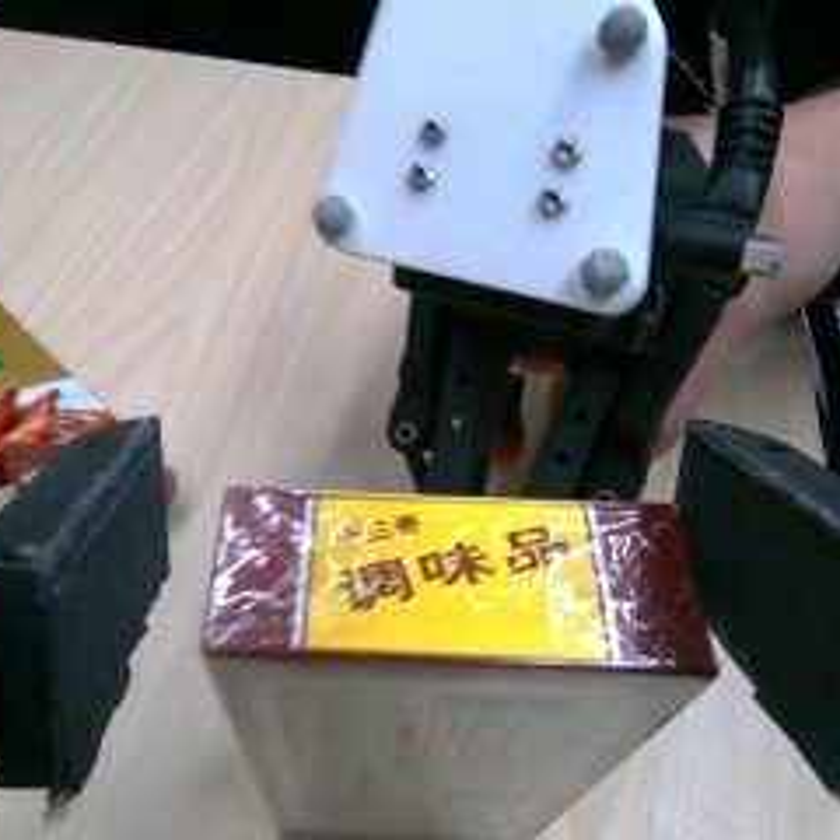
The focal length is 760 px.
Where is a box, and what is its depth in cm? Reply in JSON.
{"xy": [460, 649], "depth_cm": 9.1}
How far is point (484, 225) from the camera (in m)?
0.137
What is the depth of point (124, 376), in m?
0.276
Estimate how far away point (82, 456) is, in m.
0.089
